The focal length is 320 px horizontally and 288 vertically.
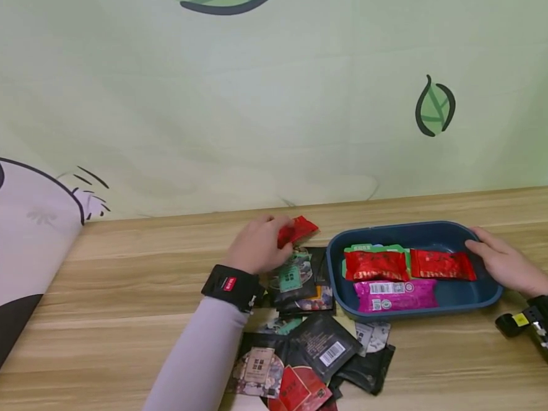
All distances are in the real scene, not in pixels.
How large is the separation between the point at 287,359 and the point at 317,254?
0.640 ft

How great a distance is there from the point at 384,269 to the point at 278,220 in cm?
19.5

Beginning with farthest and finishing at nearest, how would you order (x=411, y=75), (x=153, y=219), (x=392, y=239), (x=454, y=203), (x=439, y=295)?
(x=153, y=219), (x=454, y=203), (x=392, y=239), (x=439, y=295), (x=411, y=75)

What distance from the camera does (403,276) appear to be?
0.473 m

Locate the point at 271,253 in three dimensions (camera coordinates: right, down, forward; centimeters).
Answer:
(-0.3, 8.6, 51.4)

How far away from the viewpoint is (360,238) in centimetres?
54.1

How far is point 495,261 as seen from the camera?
16.58 inches

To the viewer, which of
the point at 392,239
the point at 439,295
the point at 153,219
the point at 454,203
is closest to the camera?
the point at 439,295

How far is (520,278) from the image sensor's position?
1.297 feet

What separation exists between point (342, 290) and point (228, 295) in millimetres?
194

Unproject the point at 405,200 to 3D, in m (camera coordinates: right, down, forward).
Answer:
(0.277, -0.010, 0.655)

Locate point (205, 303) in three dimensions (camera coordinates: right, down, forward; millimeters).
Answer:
(-93, 150, 455)

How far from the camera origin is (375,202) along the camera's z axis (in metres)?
0.664

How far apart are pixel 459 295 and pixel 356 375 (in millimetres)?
212

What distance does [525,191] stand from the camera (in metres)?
0.607

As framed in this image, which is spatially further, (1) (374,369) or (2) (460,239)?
(2) (460,239)

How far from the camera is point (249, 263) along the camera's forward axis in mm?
488

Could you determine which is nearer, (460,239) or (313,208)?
(460,239)

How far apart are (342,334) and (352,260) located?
0.120 metres

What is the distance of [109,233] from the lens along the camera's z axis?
722mm

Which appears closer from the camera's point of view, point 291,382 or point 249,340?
point 291,382

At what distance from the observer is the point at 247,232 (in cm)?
52.8

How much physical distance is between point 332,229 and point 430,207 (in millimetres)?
209
